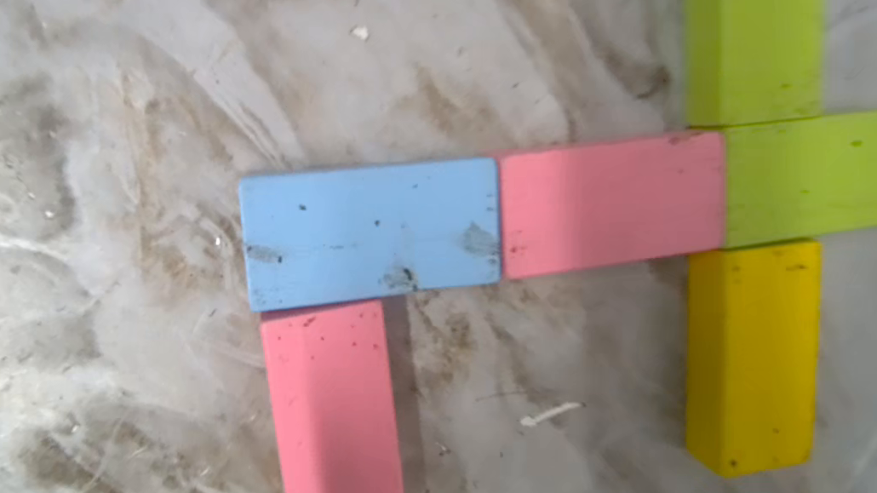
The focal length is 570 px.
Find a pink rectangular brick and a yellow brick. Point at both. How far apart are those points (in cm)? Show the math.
Pink rectangular brick: pixel (604, 204), depth ≈ 14.3 cm
Yellow brick: pixel (751, 289), depth ≈ 15.4 cm
Difference in the image plane ≈ 4.9 cm
Depth difference = 15.4 − 14.3 = 1.1 cm
Distance = √(difference in the image plane² + depth difference²) = √(4.9² + 1.1²) = 5.0 cm
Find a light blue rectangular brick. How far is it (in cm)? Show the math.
Position in the image: (359, 232)
Edges: (243, 245), (499, 223)
Span in the image = √((499 − 243)² + (245 − 223)²) = 257 px
Real span ≈ 6.0 cm
Depth = focal length × real span / span in the image = 570 × 6.0 / 257 = 13.3 cm
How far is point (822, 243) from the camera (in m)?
0.173
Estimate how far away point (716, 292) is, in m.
0.156
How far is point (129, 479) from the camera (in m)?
0.146
